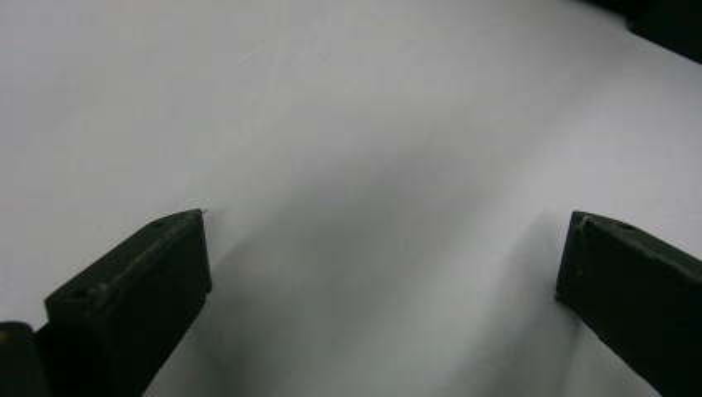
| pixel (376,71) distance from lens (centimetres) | 14 |
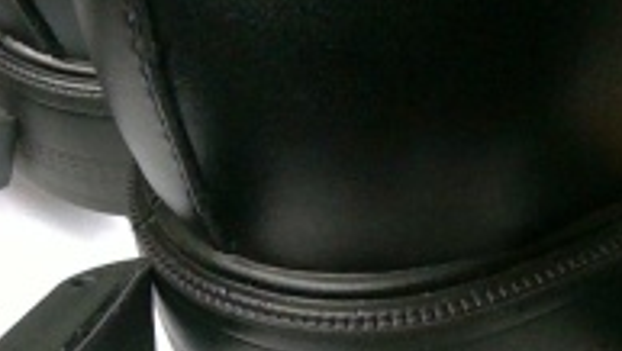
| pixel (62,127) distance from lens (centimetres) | 15 |
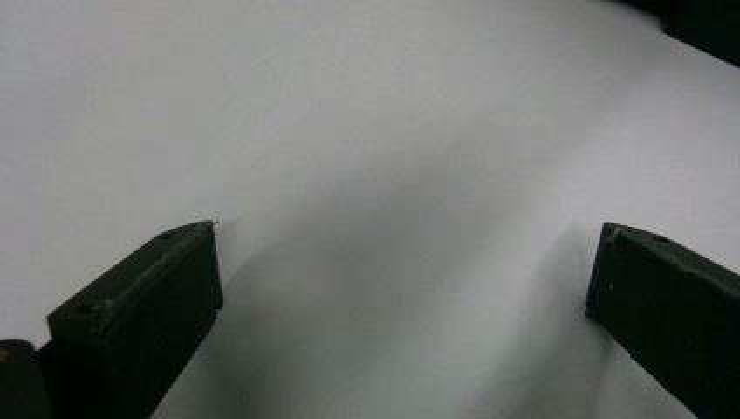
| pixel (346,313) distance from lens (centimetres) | 10 |
